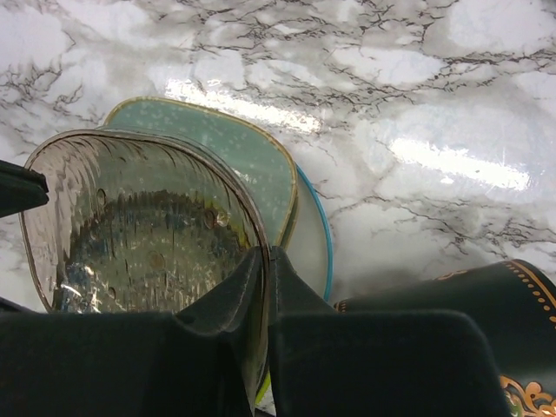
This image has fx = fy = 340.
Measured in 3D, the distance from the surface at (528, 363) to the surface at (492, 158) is 137 mm.
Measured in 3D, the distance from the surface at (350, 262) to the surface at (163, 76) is 209 mm.
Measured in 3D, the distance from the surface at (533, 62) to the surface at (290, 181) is 180 mm.
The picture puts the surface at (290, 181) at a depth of 200 mm.
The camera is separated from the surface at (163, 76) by 273 mm.
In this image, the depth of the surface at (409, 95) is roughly 238 mm.
